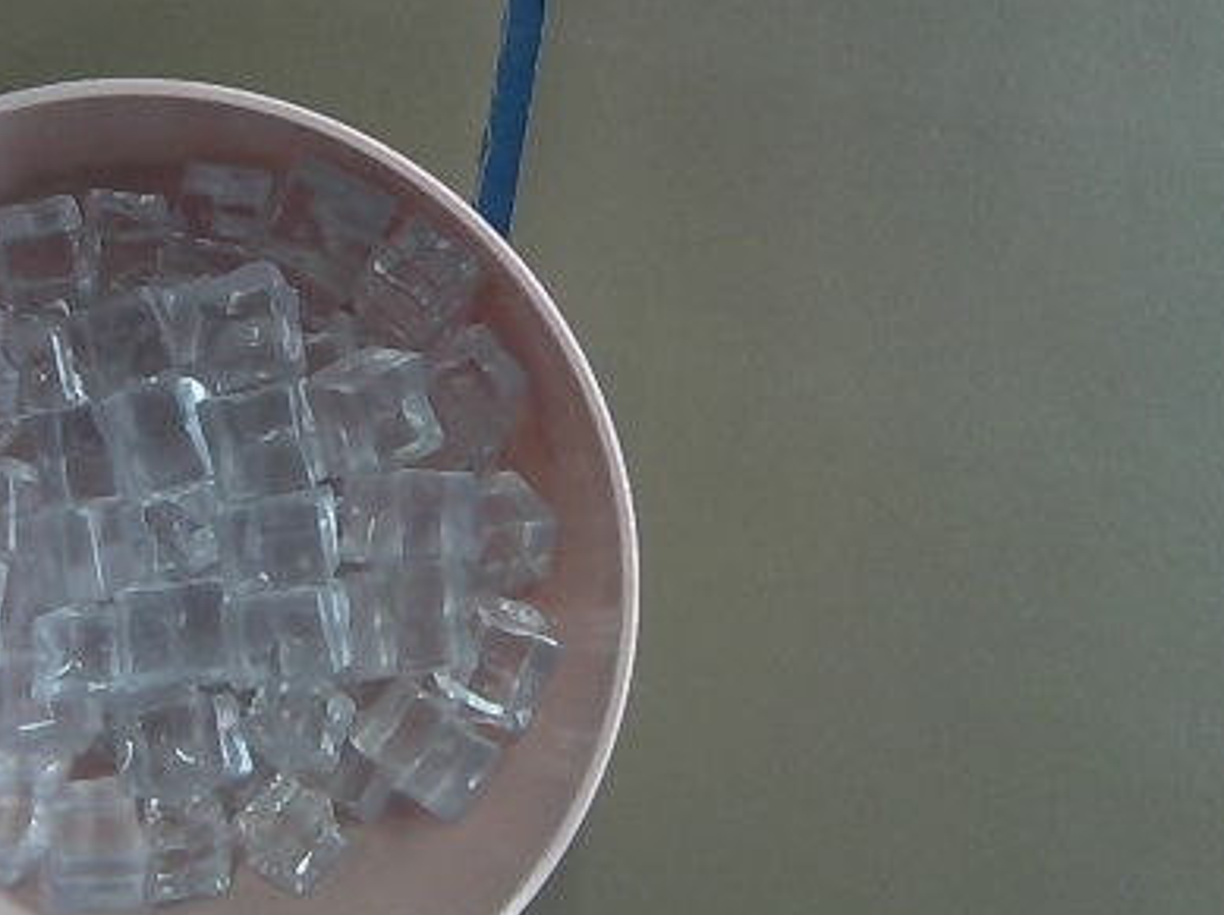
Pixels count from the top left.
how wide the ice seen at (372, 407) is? It measures about 2.6cm.
